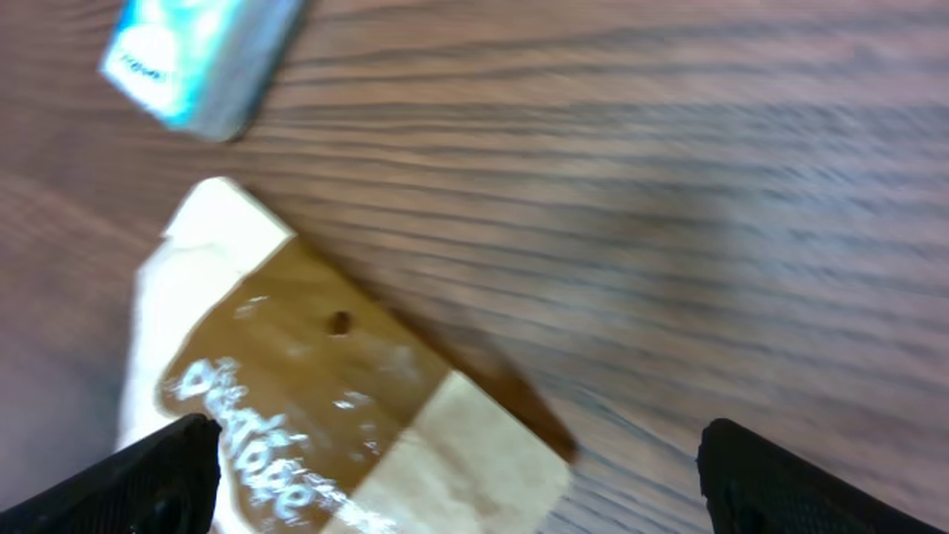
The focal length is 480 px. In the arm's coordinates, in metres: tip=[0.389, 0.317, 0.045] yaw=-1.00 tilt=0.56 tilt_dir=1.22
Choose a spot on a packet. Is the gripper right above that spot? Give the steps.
Packet: pixel (371, 445)
Spot straight below the gripper: (530, 385)
Error right in the image ≈ -0.046 m
Error up in the image ≈ -0.020 m
Image right, in the arm's axes = (cos(yaw), sin(yaw)) = (cos(-1.00), sin(-1.00)) = (0.540, -0.841)
Image up, in the arm's axes = (-sin(yaw), cos(yaw)) = (0.841, 0.540)
Move = error right × image right + error up × image up = -0.046 × (0.540, -0.841) + (-0.020) × (0.841, 0.540) = (-0.042, 0.028) m
Target = tip + move = (0.389, 0.317) + (-0.042, 0.028) = (0.347, 0.345) m
Length of the move = √((-0.042)² + 0.028²) = 0.050 m
Lined up (within 0.02 m)? 0.050 ≥ 0.02, so no
